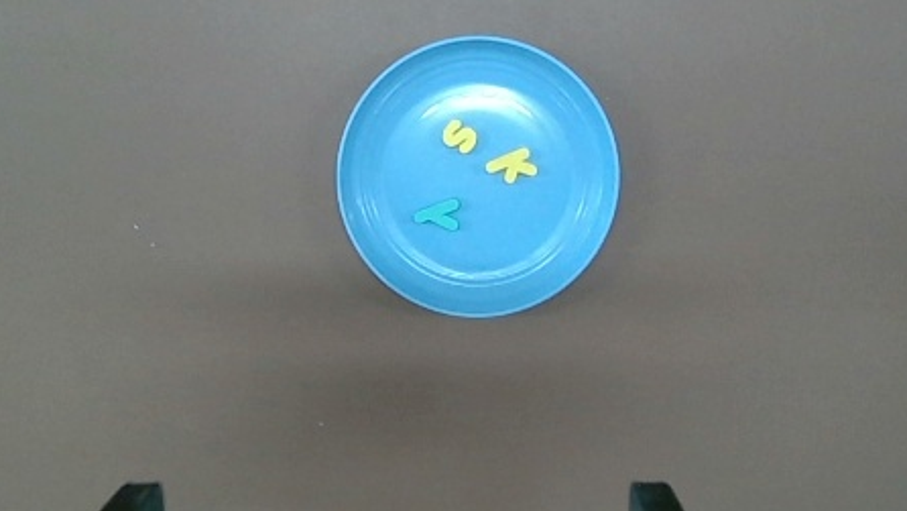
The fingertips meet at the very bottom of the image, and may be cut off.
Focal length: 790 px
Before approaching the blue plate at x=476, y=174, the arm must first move 3 cm to the right and 5 cm up.
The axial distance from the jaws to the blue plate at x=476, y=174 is 41 cm.
